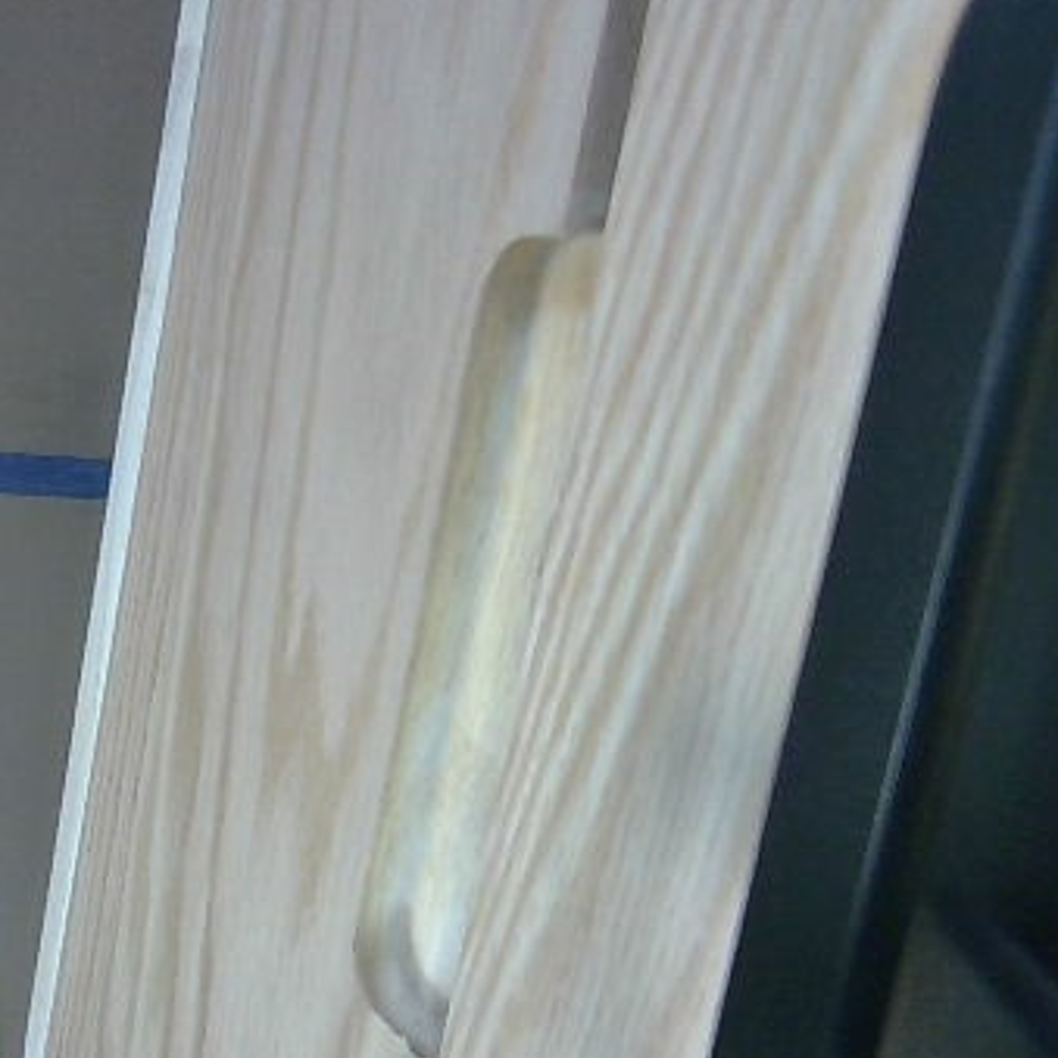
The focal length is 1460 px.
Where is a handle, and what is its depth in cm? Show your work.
Position in the image: (525, 366)
Edges: (396, 1029), (550, 241)
Apparent size = √((550 − 396)² + (1029 − 241)²) = 803 px
Real size ≈ 12.4 cm
Depth = focal length × real size ÷ apparent size = 1460 × 12.4 ÷ 803 = 22.5 cm
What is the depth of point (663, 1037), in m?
0.18
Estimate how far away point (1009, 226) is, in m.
0.11
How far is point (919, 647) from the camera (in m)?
0.12
